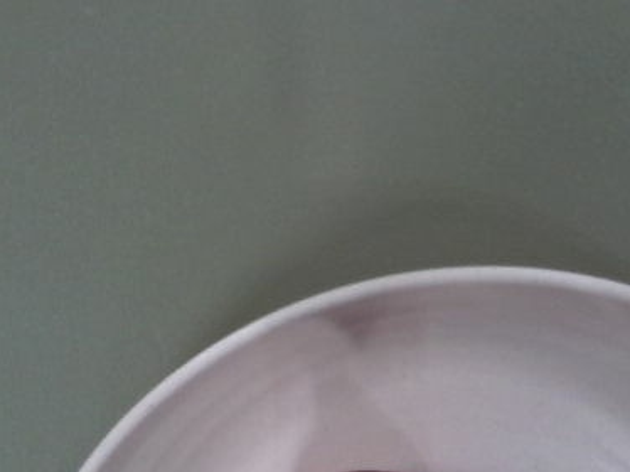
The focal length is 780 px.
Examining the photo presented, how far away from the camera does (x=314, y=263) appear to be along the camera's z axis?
0.182 meters

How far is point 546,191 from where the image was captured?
17.9cm

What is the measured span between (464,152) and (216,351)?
7.1 cm

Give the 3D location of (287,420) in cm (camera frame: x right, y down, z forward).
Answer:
(-0.6, 4.2, 17.9)

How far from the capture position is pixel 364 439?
183 mm

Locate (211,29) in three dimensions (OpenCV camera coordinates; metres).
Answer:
(-0.023, -0.045, 0.172)

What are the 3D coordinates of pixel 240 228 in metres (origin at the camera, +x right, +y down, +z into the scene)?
(-0.017, -0.002, 0.181)

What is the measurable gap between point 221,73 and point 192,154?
0.063ft

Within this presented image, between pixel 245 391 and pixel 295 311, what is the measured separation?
0.027 meters

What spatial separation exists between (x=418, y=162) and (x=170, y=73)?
5.9cm

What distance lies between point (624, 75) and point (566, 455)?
8.8 cm

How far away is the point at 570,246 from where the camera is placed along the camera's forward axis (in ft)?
0.597

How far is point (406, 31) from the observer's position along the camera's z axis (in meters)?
0.172

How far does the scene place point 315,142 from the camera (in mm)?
177

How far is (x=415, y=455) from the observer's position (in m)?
0.184

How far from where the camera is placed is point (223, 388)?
0.548 feet

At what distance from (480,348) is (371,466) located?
3.9 centimetres

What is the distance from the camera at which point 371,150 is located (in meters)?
0.177
